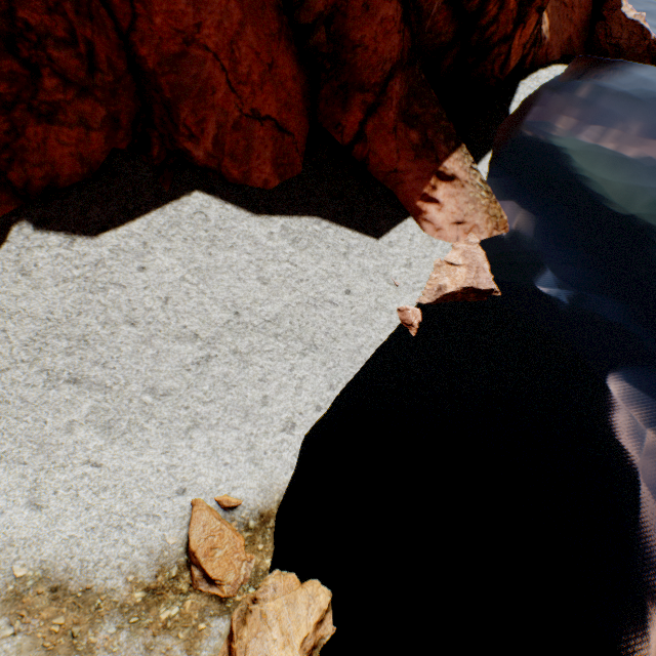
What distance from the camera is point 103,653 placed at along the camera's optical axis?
16.6ft

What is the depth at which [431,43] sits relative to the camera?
13.7 m

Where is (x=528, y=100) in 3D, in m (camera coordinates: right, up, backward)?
(10.46, 11.85, -17.12)

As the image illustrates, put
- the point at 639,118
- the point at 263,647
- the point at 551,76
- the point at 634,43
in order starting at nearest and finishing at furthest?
the point at 263,647 → the point at 639,118 → the point at 551,76 → the point at 634,43

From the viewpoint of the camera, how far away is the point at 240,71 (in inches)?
328

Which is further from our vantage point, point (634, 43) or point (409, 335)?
point (634, 43)

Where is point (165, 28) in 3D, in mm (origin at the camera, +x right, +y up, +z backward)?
(-3713, 6852, -7496)

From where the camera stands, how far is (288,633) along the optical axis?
532cm

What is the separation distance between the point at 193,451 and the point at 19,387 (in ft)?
11.3

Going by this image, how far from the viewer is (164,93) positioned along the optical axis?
784cm

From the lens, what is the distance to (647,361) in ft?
30.8

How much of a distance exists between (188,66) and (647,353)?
47.6 feet

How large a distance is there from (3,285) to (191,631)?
7.46 metres

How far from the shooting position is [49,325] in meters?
6.67

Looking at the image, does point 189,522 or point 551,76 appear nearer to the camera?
point 189,522

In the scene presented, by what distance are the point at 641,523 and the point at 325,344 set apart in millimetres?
8001

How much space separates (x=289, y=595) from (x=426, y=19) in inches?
739

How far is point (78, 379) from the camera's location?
21.3 feet

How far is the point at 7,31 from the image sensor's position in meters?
6.32

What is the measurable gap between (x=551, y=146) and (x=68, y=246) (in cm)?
1884

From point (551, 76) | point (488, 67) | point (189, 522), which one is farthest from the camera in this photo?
point (551, 76)

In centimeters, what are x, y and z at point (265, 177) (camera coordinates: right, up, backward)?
(-169, 409, -894)

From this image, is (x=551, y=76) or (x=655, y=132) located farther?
(x=551, y=76)
